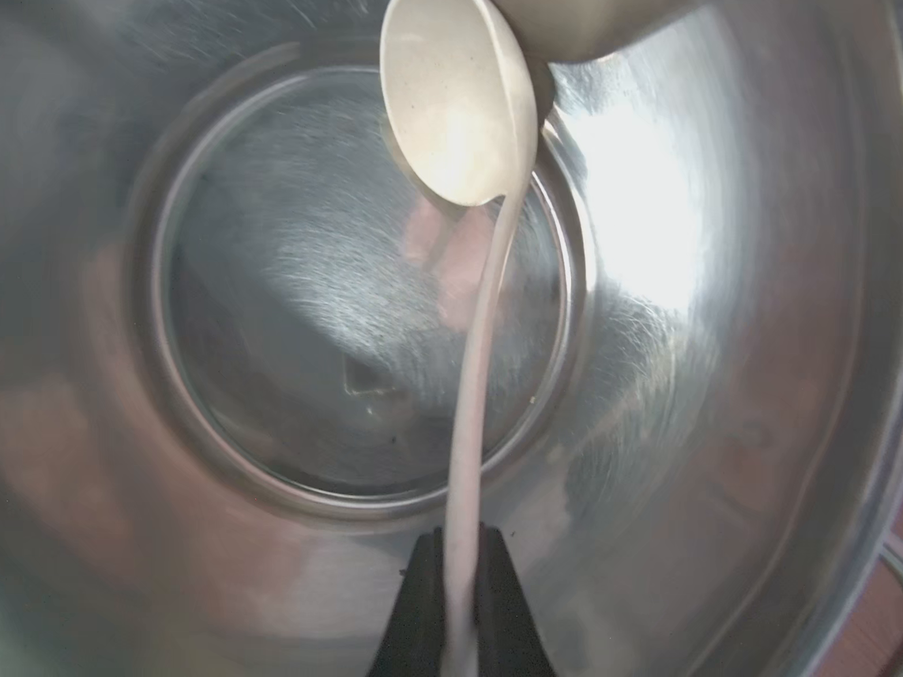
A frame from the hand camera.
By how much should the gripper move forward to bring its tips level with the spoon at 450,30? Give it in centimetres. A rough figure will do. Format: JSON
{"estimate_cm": 8}
